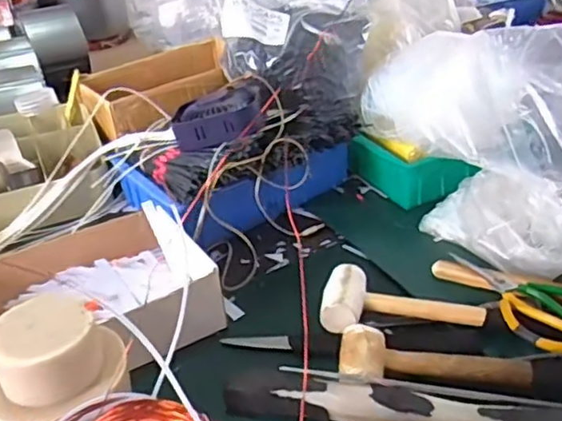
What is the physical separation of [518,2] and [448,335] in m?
1.152

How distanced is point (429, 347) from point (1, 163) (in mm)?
614

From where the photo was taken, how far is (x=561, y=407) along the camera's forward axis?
1.805 feet

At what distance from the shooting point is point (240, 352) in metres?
0.678

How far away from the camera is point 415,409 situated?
555 mm

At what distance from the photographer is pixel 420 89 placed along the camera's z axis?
82.8 centimetres

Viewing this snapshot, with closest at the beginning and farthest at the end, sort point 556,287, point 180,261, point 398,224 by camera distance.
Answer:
point 556,287, point 180,261, point 398,224

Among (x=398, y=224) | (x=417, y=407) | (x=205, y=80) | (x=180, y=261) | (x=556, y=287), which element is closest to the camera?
(x=417, y=407)

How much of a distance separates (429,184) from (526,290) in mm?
242

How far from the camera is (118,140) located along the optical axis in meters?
0.901

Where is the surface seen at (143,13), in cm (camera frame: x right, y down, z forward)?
(-35.2, -50.6, 163.8)

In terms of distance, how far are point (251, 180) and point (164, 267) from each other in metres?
0.155

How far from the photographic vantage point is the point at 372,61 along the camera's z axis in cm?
105.9

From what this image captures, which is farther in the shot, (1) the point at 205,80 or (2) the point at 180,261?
(1) the point at 205,80

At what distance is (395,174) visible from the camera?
34.71 inches

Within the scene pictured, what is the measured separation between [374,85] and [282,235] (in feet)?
0.895

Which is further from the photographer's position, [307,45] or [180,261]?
[307,45]

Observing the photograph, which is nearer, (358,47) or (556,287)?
(556,287)

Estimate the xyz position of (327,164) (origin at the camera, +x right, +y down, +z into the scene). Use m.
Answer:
(0.066, -0.065, 0.899)

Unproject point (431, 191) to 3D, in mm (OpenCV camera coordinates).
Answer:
(214, -27, 890)

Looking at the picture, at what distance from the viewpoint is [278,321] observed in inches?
27.42

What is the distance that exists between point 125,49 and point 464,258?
1.100 metres

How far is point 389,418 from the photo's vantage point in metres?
0.560
